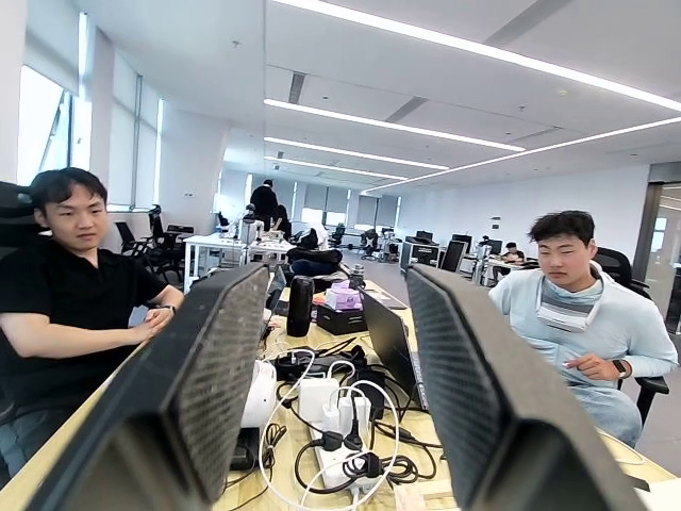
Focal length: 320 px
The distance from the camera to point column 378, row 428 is 27.1 in.
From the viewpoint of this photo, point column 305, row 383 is 25.4 in away.
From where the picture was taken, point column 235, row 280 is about 3.0 in away.
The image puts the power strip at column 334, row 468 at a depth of 20.9 in.
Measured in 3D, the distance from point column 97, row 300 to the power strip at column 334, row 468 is 36.6 in.
